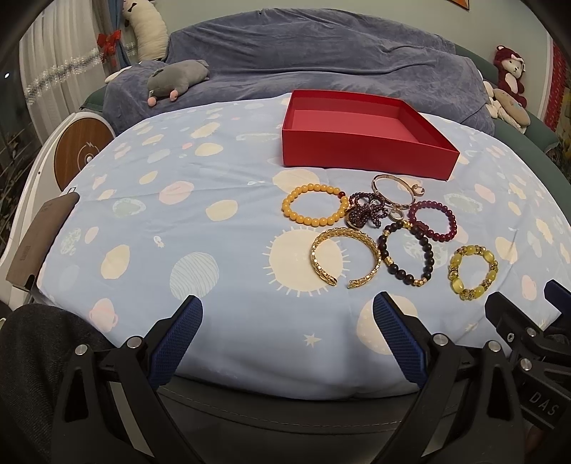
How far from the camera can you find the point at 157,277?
173 mm

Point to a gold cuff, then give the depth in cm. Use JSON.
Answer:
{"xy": [323, 263], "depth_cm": 17.9}

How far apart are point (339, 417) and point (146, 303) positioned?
0.578 feet

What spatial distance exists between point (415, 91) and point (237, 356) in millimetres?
1281

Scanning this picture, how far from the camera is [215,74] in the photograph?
44.12 inches

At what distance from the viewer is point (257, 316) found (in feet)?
0.492

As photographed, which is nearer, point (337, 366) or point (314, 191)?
point (337, 366)

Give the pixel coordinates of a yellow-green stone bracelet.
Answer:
(491,274)

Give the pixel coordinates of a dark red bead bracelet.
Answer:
(449, 218)

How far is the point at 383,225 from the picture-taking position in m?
0.204

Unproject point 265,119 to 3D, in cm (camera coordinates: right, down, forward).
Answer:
(-4.1, -22.3, 39.5)

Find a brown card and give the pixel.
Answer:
(39, 238)

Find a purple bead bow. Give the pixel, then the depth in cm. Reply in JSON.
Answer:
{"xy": [367, 213], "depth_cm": 20.8}

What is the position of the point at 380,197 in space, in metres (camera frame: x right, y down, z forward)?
(0.103, -0.037, 0.224)

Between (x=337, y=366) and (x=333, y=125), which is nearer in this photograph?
(x=337, y=366)

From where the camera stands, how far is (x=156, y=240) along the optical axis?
0.661 ft

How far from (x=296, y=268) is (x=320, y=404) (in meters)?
0.109

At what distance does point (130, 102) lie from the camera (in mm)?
814

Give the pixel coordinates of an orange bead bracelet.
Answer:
[313,220]

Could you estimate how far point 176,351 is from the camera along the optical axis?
3.05 inches

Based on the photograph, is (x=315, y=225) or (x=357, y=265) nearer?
(x=357, y=265)

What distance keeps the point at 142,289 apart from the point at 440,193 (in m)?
0.358

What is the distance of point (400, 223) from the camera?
0.198 metres
